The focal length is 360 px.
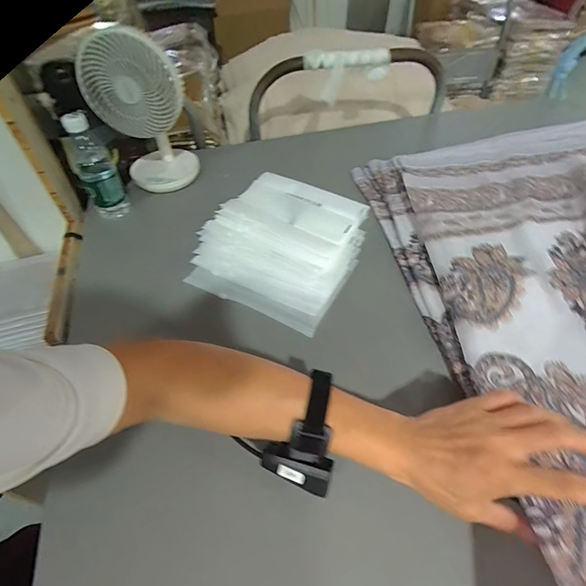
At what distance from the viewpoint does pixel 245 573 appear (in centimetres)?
37.0

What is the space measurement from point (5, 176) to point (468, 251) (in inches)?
30.43

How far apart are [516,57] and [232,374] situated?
90.66 inches

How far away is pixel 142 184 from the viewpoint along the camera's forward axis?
704 mm

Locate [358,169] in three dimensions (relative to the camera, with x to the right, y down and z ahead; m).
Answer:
(0.135, -0.254, 0.734)

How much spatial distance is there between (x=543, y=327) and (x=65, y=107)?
83.2cm

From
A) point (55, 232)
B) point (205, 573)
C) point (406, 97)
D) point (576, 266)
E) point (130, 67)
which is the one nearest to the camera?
point (205, 573)

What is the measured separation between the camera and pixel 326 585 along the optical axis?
1.193 feet

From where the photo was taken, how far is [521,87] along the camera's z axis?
1982 millimetres

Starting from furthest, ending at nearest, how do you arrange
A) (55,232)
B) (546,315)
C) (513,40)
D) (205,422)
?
1. (513,40)
2. (55,232)
3. (546,315)
4. (205,422)

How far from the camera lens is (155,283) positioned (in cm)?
57.1

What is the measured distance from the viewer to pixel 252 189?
2.259 ft

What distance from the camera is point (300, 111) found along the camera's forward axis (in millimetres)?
996

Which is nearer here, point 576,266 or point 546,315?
point 546,315

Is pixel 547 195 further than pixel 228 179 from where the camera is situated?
No

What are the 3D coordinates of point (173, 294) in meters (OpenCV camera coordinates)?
(-0.187, 0.002, 0.559)

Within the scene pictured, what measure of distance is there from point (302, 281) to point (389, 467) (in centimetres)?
29.3

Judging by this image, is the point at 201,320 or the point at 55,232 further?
the point at 55,232

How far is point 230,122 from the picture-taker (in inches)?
41.57

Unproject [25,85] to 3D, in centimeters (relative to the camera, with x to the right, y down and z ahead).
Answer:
(-48.6, -37.6, 64.8)

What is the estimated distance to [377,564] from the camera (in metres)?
0.364

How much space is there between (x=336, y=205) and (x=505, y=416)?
0.446m

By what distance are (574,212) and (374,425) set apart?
53.8 centimetres
